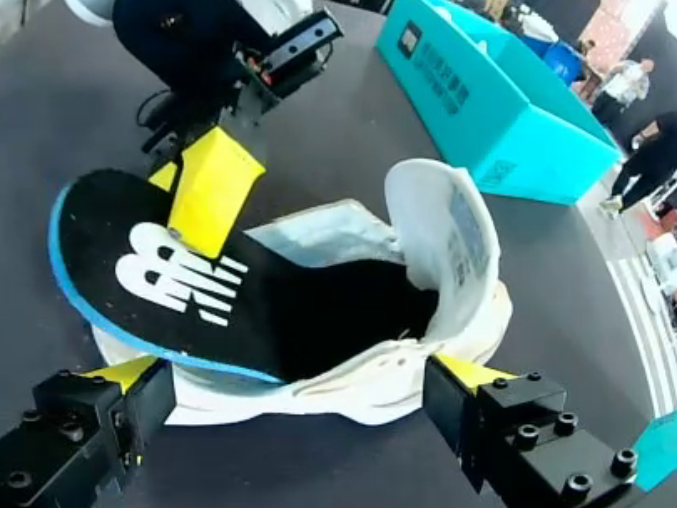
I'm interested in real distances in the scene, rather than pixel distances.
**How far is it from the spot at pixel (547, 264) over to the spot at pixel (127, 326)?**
About 18.3 inches.

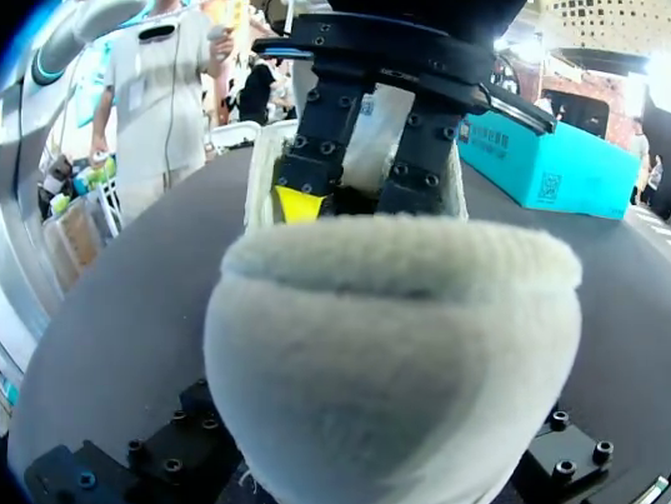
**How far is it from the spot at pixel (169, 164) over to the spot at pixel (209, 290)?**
About 30.8 inches.

